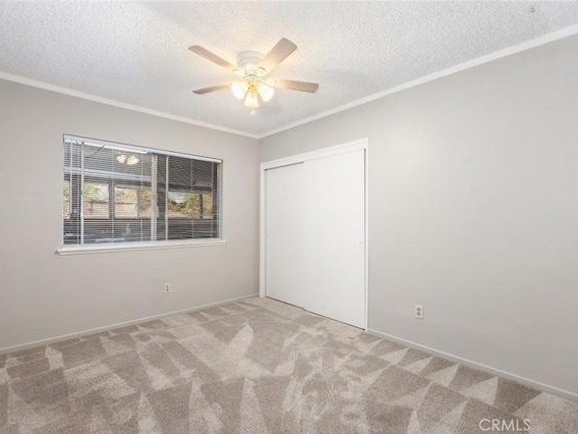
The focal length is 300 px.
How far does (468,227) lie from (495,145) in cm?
68

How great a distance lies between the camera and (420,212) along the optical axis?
284cm

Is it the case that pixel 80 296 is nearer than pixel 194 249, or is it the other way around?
pixel 80 296

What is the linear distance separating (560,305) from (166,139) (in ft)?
13.5

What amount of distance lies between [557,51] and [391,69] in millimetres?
1123

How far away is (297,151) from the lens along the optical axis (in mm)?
4086

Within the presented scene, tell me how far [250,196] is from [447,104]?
2.86m

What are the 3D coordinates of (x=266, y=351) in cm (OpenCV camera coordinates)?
(-21, 123, 277)

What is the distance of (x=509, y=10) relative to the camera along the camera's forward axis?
6.25ft

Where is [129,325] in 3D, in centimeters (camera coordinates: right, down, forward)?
(-180, 123, 342)

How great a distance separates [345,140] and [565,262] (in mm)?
2231

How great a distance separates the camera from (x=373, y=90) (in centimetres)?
307

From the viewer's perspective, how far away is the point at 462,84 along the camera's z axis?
8.44 feet

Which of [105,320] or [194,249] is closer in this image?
[105,320]

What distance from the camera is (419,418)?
187cm

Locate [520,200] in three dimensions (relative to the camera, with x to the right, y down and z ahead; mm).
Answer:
(1728, -126, 2264)

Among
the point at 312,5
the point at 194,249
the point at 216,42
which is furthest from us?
the point at 194,249

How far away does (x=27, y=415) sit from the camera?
6.21ft

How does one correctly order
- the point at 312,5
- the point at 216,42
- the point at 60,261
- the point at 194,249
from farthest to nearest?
the point at 194,249 → the point at 60,261 → the point at 216,42 → the point at 312,5

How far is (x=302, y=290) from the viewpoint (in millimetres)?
4063

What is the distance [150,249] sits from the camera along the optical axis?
361 cm

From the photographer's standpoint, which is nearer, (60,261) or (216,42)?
(216,42)

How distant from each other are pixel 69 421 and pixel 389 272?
274 centimetres
